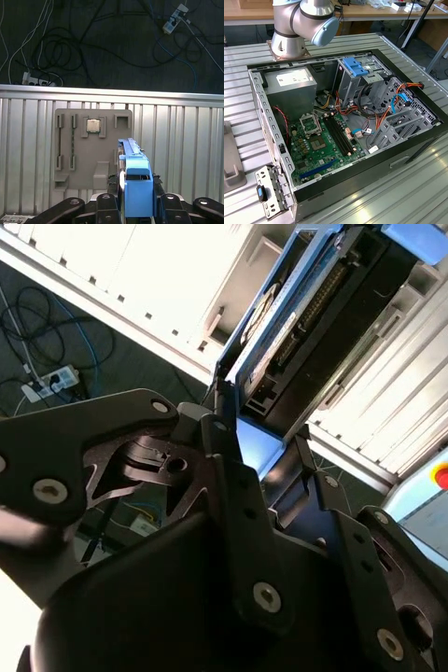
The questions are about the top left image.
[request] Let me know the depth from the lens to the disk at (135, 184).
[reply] Depth: 132 millimeters.
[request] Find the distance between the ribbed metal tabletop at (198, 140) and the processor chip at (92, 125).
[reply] Approximately 293 millimeters.
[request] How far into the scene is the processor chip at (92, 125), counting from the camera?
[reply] The camera is 488 millimeters from the processor chip at (92, 125).
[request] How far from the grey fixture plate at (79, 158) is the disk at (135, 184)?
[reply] My estimate is 390 millimeters.
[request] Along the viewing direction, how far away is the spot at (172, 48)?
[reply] Its depth is about 1296 millimeters.
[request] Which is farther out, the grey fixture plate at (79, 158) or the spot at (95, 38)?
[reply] The spot at (95, 38) is deeper.
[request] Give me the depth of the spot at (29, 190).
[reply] Depth: 511 millimeters.
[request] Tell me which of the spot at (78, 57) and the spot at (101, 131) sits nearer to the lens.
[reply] Looks like the spot at (101, 131).
